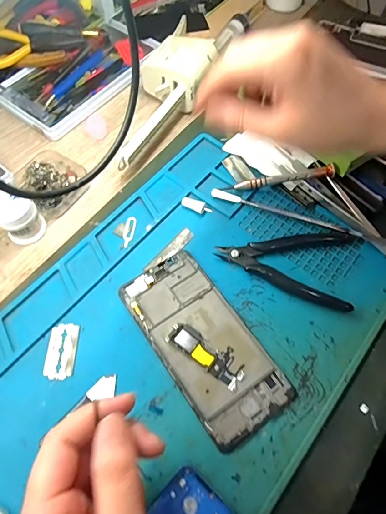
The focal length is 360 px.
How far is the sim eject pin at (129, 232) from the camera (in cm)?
33.6
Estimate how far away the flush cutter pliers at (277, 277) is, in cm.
32.2
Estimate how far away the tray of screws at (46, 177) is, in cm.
35.9
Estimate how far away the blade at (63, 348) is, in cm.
28.6
